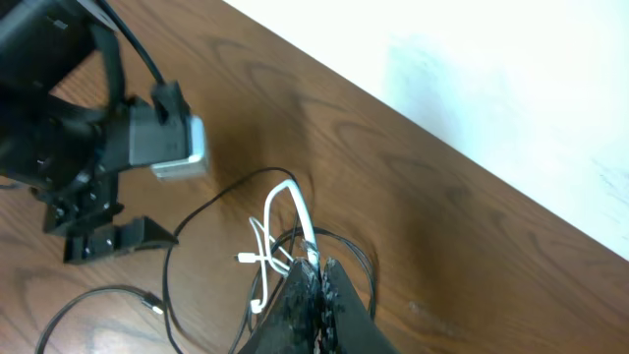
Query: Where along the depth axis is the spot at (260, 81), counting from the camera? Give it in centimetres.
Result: Roughly 59.2 centimetres.
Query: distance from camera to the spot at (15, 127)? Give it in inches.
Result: It's 7.2 inches away.
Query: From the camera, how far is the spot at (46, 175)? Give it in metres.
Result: Looks like 0.206 metres.
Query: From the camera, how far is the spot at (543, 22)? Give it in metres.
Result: Roughly 0.379 metres.
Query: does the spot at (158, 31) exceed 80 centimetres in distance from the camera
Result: No.
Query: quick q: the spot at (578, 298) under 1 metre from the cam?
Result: Yes.
